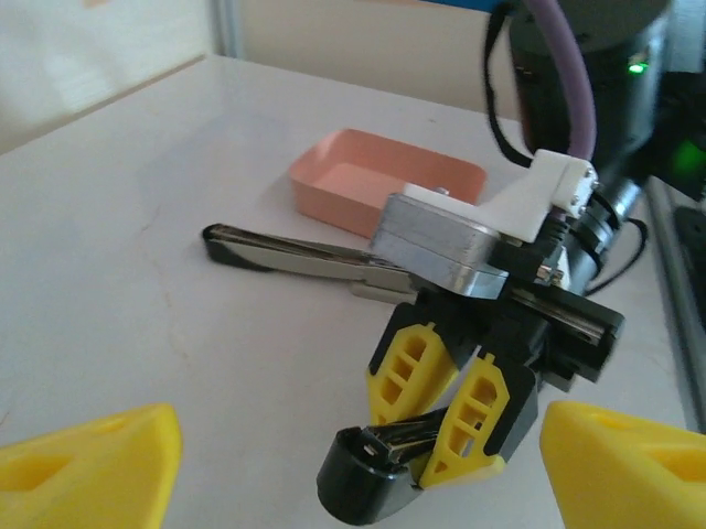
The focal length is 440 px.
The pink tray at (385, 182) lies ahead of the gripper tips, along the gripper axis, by 41.9 centimeters.
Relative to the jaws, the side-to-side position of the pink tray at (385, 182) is 3.2 centimeters to the right.
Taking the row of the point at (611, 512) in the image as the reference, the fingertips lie above it.
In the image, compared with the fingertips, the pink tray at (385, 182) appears higher.
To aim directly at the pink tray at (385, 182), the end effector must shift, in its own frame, down.
